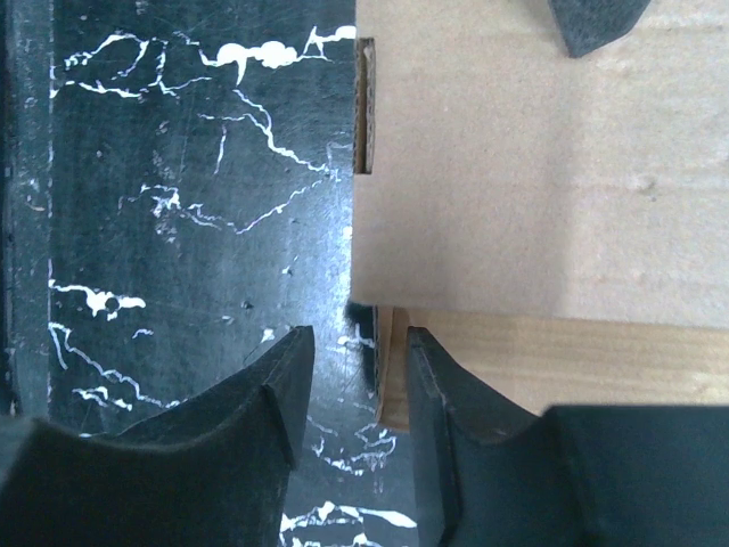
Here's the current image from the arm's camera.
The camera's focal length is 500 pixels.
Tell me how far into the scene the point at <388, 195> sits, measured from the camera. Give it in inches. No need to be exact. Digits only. 4
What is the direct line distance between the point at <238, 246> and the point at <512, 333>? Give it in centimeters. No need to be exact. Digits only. 10
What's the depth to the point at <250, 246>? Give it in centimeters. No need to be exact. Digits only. 18
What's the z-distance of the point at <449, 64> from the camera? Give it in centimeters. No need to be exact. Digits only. 11
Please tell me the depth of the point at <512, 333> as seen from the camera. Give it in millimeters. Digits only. 155
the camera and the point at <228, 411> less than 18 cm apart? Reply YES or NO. YES
